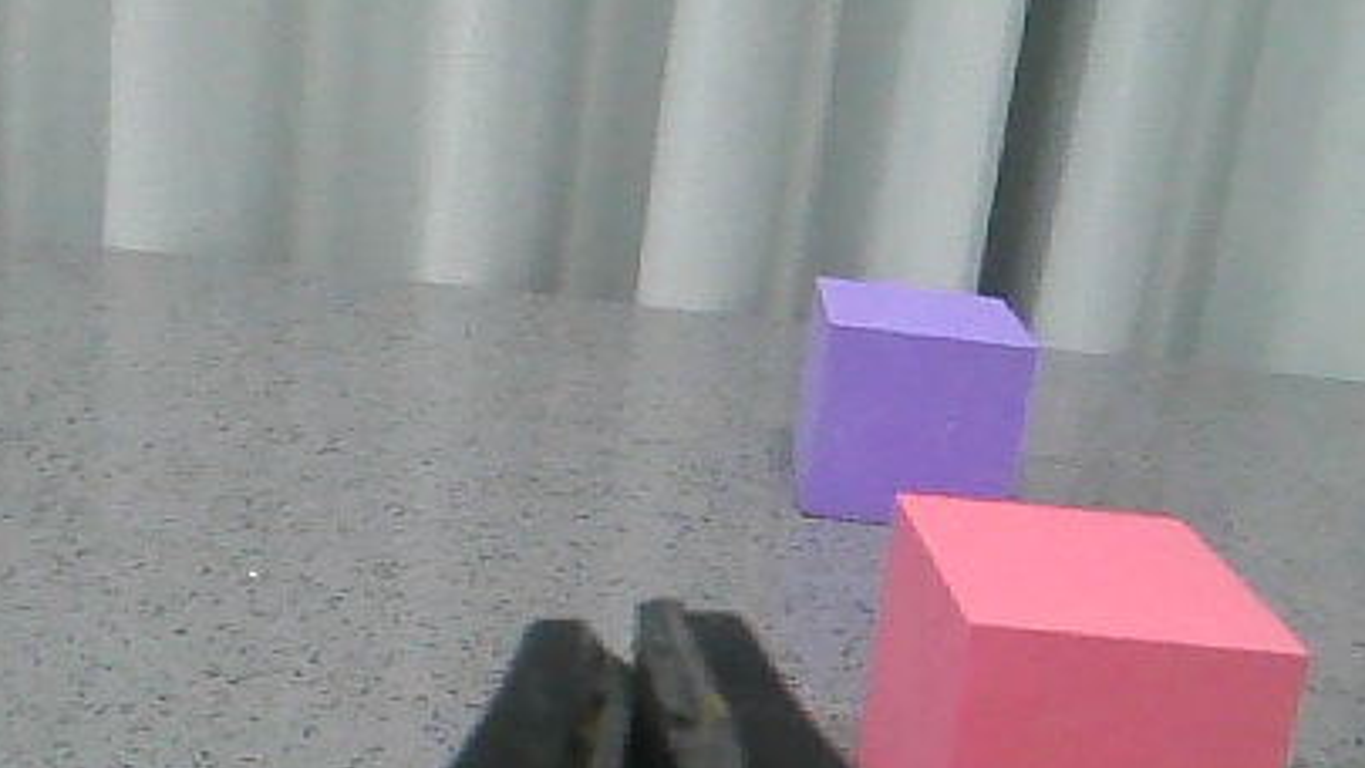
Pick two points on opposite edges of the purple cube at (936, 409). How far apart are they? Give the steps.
True size ~ 6.4 cm
Edges: (804, 393), (1025, 421)
Apparent size = sqrt((1025 - 804)**2 + (421 - 393)**2) = 223 px
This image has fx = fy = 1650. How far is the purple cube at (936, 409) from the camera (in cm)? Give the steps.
Depth = focal length * true size / apparent size = 1650 * 6.4 / 223 = 47.4 cm
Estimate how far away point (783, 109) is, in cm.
72.6
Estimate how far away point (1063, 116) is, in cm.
71.6
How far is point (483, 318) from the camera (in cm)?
67.4
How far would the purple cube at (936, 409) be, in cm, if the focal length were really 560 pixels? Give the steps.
Depth = focal length * true size / apparent size = 560 * 6.4 / 223 = 16.1 cm
